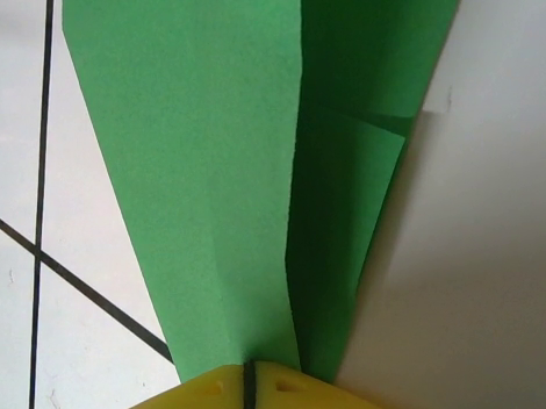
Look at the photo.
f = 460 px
(1) Let me know the depth of pixel <34, 131>. Report lengths in m. Round it. Format: JSON
Solution: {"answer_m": 0.14}
(2) Which has the larger depth value, pixel <467, 24> or pixel <189, 151>? Format: JSON
Solution: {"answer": "pixel <189, 151>"}
(3) Find the depth of the green paper @ <206, 146>. Report lengths in m. Round it. Format: JSON
Solution: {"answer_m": 0.09}
(4) Of pixel <187, 59> and pixel <59, 8>, which has the smaller depth? Format: JSON
Solution: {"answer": "pixel <187, 59>"}
